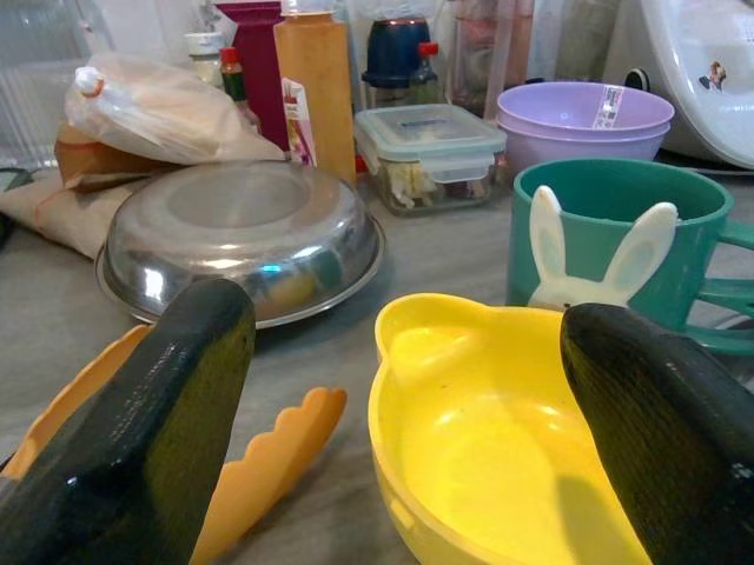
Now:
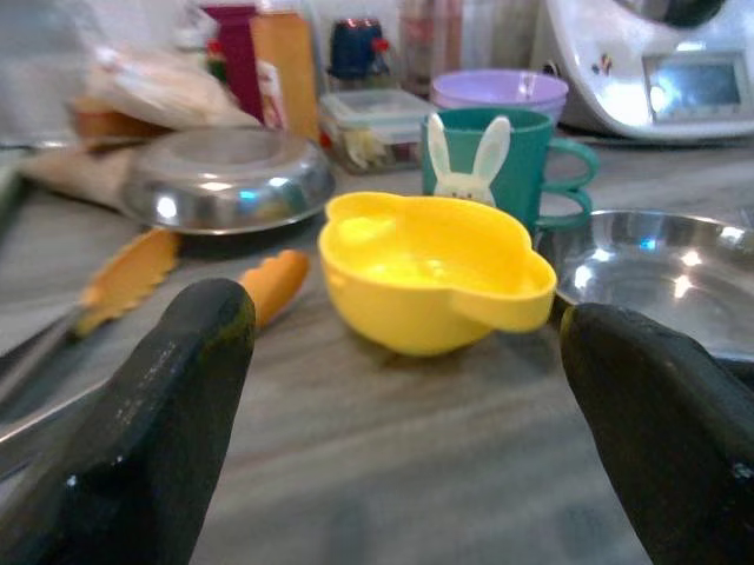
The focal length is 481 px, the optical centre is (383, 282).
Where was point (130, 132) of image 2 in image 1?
[120, 167]
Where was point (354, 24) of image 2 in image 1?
[396, 23]
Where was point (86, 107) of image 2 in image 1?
[68, 137]
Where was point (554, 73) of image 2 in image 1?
[642, 83]
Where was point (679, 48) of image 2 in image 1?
out of view
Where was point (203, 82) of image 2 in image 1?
[213, 105]
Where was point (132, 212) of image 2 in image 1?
[112, 292]
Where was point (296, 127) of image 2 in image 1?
[327, 161]
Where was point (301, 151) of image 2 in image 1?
[334, 199]
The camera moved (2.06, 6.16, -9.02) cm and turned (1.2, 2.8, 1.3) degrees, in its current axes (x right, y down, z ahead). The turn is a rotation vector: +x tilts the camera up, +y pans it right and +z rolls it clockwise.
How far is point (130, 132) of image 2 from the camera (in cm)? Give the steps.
In image 1: (120, 167)
Lens distortion: small
Without the rotation = (120, 167) rotated by (-1.2, -2.8, -1.3) degrees = (87, 181)
Disparity in y = 181 - 132 = 49 px
Pixels from centre = 181 - 282 = -101 px
Depth = (focal length * move down - pixels from centre * move ahead) / disparity = (481 * 6.16 - (-101) * (-9.02)) / 49 = (2962.96 - 911.02) / 49 = 2051.94 / 49 = 41.9 cm
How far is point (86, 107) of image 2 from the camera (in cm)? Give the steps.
In image 1: (68, 137)
Lens distortion: small
Without the rotation = (68, 137) rotated by (-1.2, -2.8, -1.3) degrees = (32, 151)
Disparity in x = 32 - 86 = -54 px
Pixels from centre = 32 - 383 = -351 px
Depth = (focal length * move right - pixels from centre * move ahead) / disparity = (481 * 2.06 - (-351) * (-9.02)) / (-54) = (990.86 - 3166.02) / (-54) = -2175.16 / (-54) = 40.3 cm
